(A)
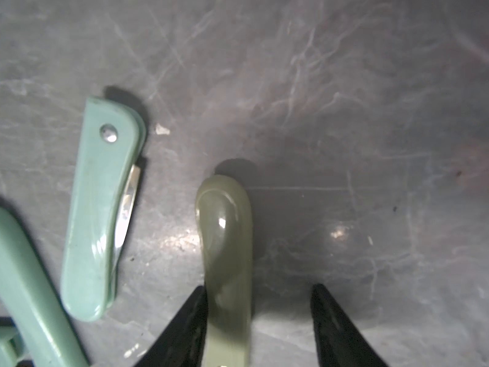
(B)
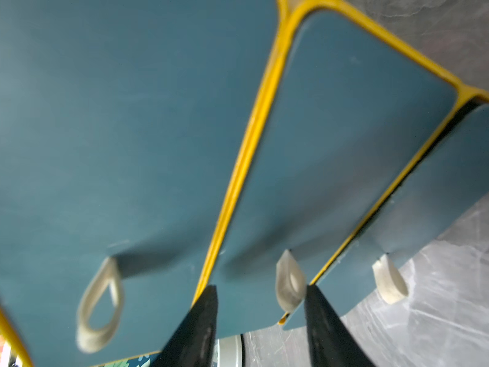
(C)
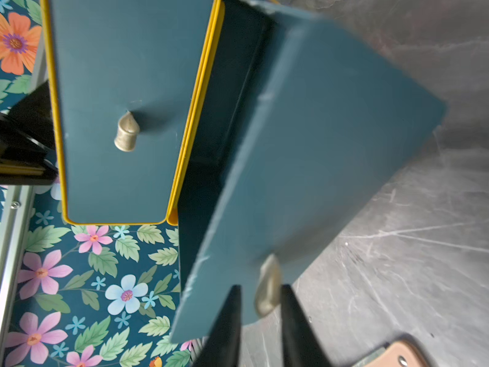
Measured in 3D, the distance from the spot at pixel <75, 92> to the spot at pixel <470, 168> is nine inches.
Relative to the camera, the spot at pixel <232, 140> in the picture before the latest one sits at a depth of two inches.
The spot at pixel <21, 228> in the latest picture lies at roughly seventeen inches from the camera.
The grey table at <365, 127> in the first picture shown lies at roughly three inches from the camera.
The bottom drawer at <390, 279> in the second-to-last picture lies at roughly four inches from the camera.
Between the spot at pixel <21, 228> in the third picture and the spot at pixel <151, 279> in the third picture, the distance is eleven inches.
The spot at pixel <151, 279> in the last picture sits twenty-two inches from the camera.
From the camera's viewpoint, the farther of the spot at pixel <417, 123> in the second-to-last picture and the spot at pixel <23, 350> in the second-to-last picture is the spot at pixel <23, 350> in the second-to-last picture.
